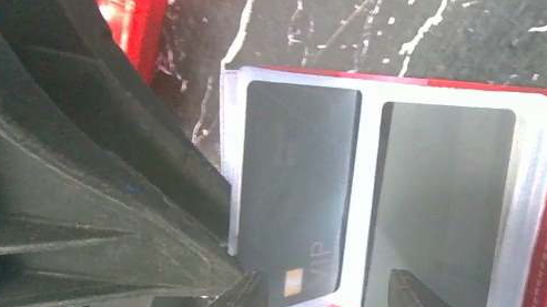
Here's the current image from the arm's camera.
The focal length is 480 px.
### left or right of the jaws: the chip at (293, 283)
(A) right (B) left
B

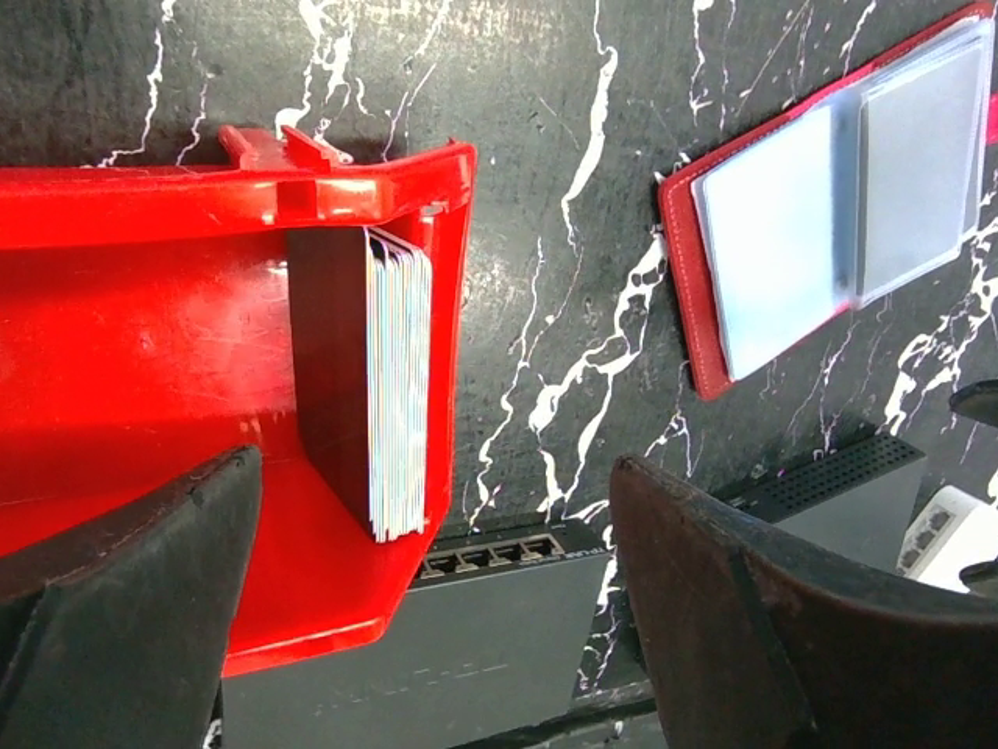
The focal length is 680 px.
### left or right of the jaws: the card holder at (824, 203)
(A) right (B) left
A

